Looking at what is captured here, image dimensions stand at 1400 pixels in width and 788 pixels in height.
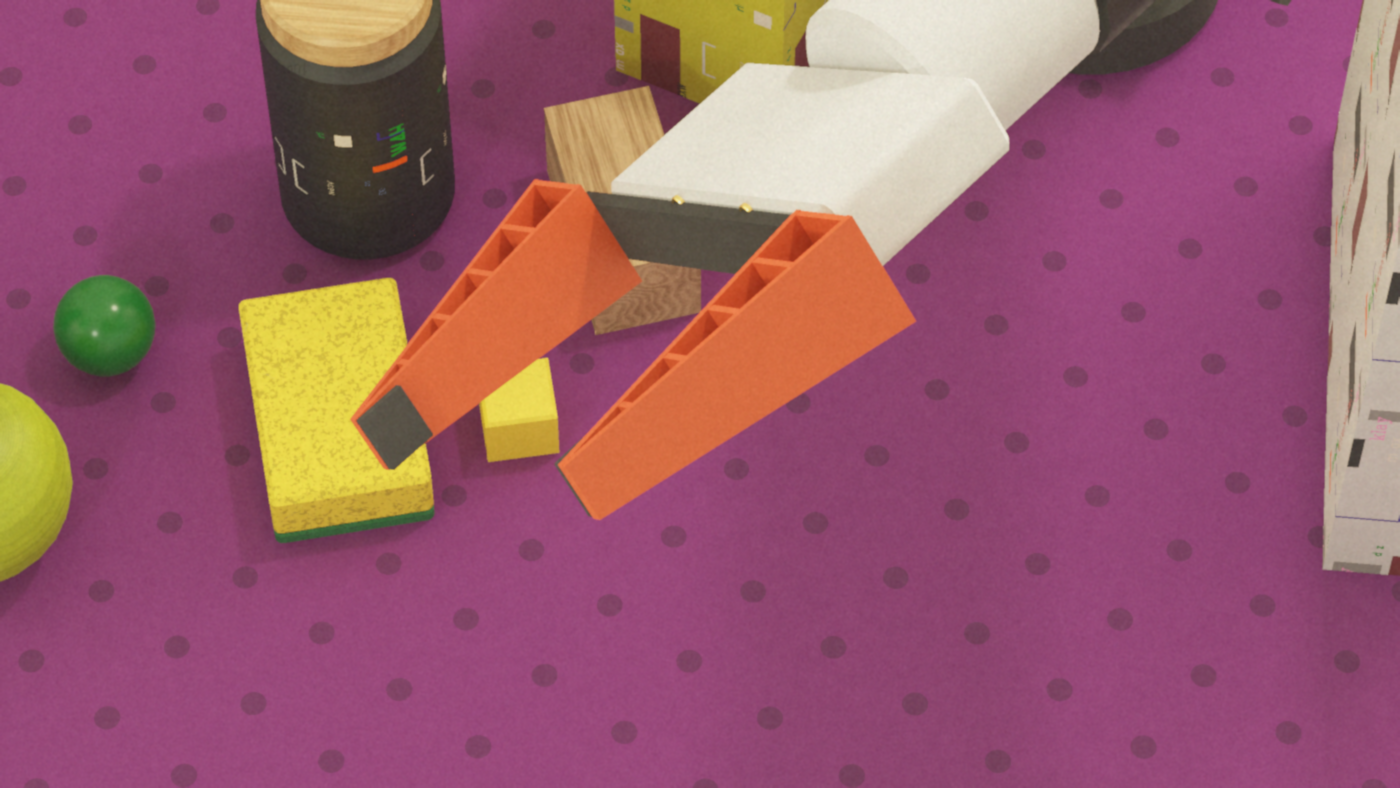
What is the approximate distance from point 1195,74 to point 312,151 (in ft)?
1.120

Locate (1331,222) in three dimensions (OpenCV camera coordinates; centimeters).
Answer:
(23.3, -6.3, 165.4)

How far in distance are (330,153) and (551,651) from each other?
193mm

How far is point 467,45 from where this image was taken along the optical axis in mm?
1697

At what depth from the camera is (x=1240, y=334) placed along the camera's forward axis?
5.342 feet

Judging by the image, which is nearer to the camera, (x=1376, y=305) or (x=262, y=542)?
(x=1376, y=305)

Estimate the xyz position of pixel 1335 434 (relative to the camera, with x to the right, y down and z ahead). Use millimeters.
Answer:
(222, 14, 1568)

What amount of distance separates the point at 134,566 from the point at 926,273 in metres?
0.307

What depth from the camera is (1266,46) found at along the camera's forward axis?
5.568ft

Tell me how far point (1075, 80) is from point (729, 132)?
47.7 centimetres

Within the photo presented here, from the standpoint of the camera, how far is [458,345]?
1.229m

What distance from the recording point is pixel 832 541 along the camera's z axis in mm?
1582

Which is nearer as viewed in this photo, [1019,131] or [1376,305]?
[1376,305]

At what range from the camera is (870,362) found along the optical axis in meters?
1.622

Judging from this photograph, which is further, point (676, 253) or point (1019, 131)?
point (1019, 131)

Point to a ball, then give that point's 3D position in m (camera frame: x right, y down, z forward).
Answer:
(104, 325), at (-0.211, -0.024, 1.590)

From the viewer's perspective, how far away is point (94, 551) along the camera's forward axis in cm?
158.0

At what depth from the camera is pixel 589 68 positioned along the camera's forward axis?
66.60 inches
